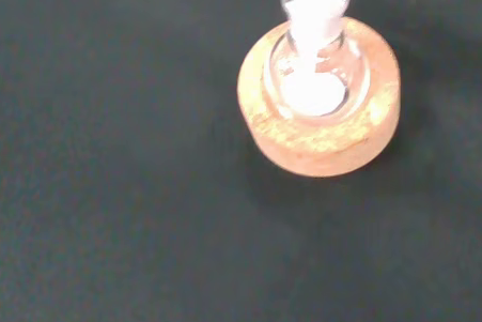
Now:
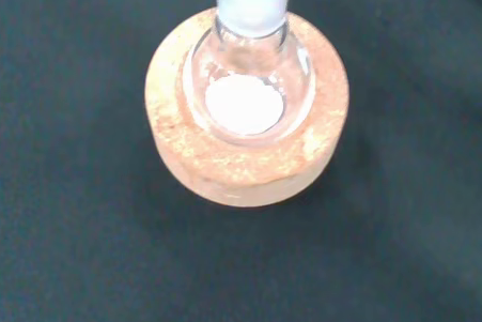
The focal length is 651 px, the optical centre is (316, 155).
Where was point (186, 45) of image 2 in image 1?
[263, 59]
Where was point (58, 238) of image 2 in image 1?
[196, 225]
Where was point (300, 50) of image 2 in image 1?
[351, 42]
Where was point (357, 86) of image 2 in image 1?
[405, 61]
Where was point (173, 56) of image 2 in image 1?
[255, 69]
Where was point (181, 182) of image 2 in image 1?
[279, 165]
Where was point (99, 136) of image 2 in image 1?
[212, 144]
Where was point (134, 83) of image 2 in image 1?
[230, 100]
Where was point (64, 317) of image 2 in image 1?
[213, 282]
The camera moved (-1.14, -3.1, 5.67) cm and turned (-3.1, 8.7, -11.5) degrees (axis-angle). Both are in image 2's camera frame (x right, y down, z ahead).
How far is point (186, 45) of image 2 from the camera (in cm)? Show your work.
Match in image 1: (263, 59)
Lens distortion: small
Without the rotation = (263, 59) rotated by (3.1, -8.7, 11.5) degrees = (186, 1)
Shift in y = 1 - 45 = -44 px
Pixels from centre = 1 - 155 = -154 px
Depth = (focal length * move down - pixels from centre * move ahead) / shift = (651 * (-3.1) - (-154) * 5.67) / (-44) = (-2018.1 - (-873.18)) / (-44) = -1144.92 / (-44) = 26.0 cm
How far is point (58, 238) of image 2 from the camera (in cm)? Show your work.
Match in image 1: (196, 225)
Lens distortion: small
Without the rotation = (196, 225) rotated by (3.1, -8.7, 11.5) degrees = (83, 155)
Shift in y = 155 - 238 = -83 px
Pixels from centre = 155 - 155 = 0 px
Depth = (focal length * move down - pixels from centre * move ahead) / shift = (651 * (-3.1) - 0 * 5.67) / (-83) = (-2018.1 - 0) / (-83) = -2018.1 / (-83) = 24.3 cm
